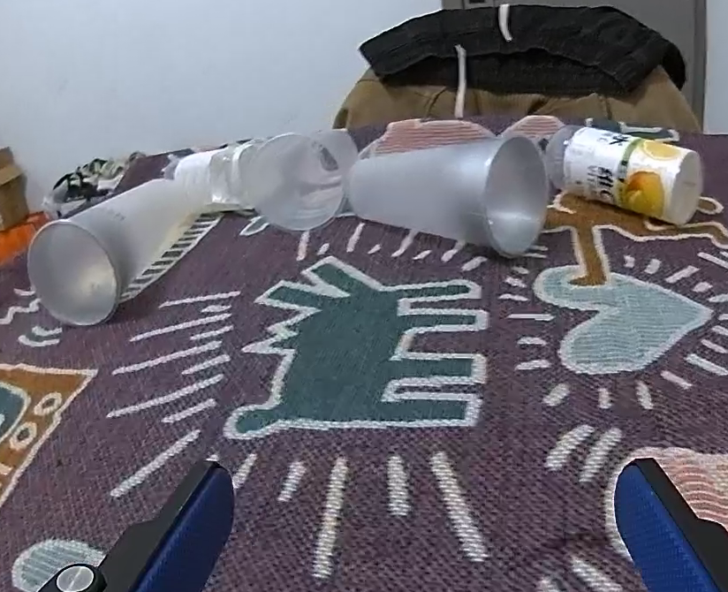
What is the distance between the camera and the surface at 69,117 (cm)? Digits only.
206
i need the depth for the surface at 74,34
Answer in cm. Digits only.
185
How much extra depth does the surface at 34,104 have over the surface at 49,260 (cm)? Digits only.
169
